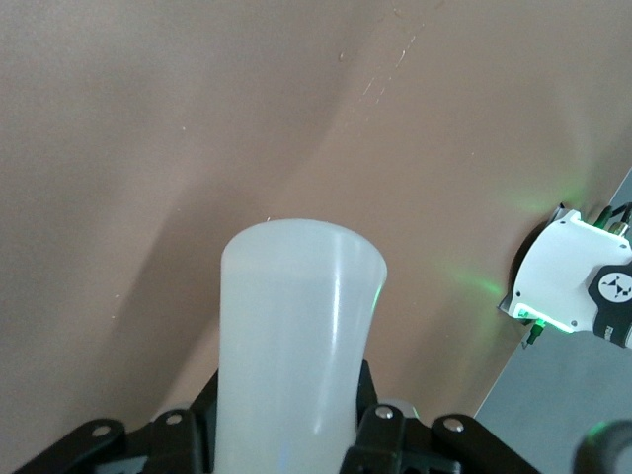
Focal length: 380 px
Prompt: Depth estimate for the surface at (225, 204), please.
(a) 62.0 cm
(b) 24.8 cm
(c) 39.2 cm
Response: (b)

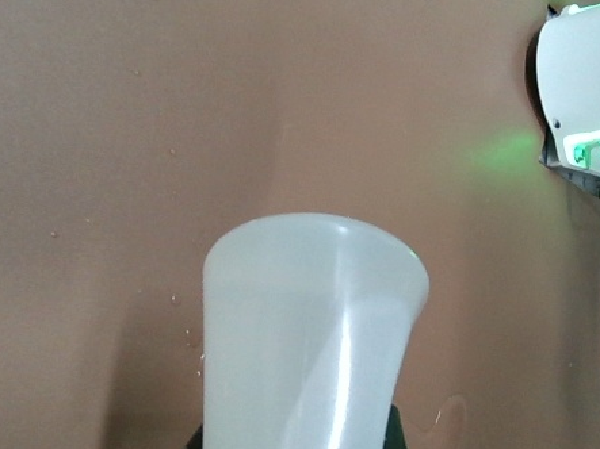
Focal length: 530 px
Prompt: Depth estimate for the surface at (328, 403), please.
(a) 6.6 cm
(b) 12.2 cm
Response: (b)

